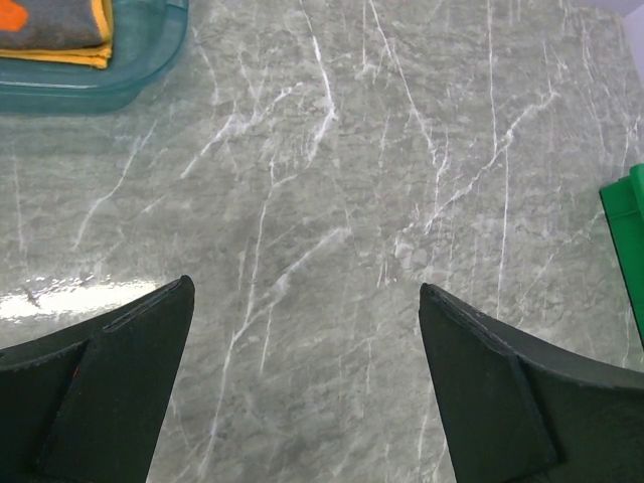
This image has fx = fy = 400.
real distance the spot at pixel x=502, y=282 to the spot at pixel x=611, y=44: 542 mm
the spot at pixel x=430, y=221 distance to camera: 442 mm
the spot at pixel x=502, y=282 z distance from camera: 463 mm
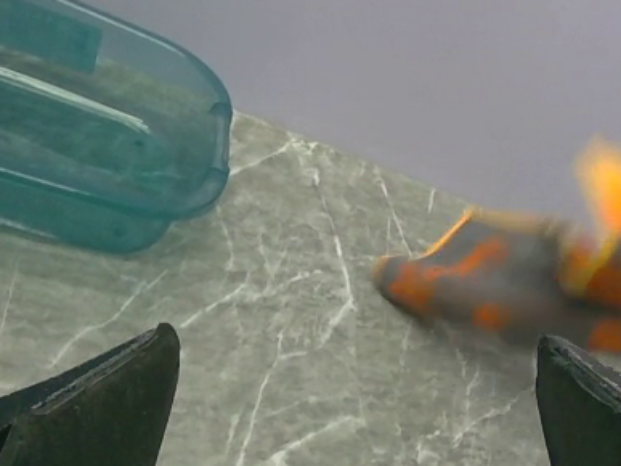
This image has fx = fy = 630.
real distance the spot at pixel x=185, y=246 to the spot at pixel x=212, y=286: 47 mm
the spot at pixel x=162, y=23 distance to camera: 695 mm
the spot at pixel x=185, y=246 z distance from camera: 570 mm
